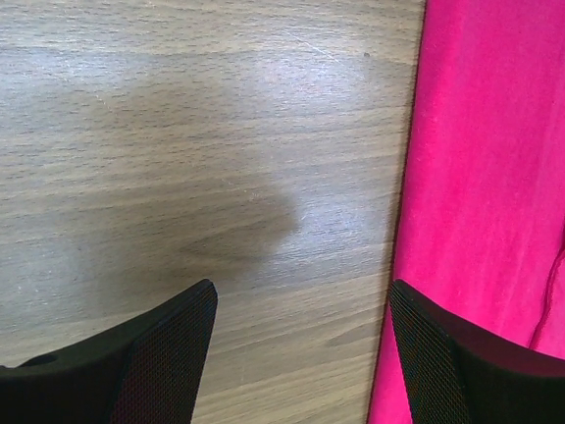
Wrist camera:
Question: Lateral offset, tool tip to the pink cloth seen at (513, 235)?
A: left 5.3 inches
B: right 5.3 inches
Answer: B

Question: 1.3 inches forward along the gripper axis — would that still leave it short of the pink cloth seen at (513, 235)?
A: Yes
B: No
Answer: A

